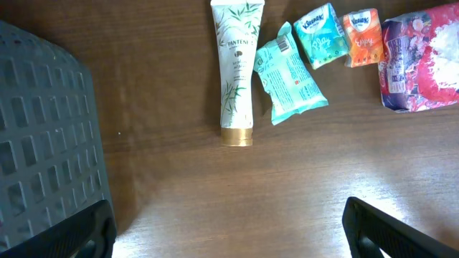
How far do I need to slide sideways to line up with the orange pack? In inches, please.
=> 7.3 inches to the right
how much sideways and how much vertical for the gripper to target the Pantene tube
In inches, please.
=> 0.4 inches to the right / 3.0 inches up
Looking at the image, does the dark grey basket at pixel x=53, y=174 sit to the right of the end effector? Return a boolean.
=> false
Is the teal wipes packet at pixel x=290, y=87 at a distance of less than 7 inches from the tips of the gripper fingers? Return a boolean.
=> false
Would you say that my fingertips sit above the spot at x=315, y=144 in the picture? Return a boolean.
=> false
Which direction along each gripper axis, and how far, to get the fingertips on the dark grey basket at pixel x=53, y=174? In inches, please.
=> 7.3 inches to the left / 3.0 inches down / 4.9 inches forward
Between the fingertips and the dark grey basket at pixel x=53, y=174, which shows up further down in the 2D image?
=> the fingertips
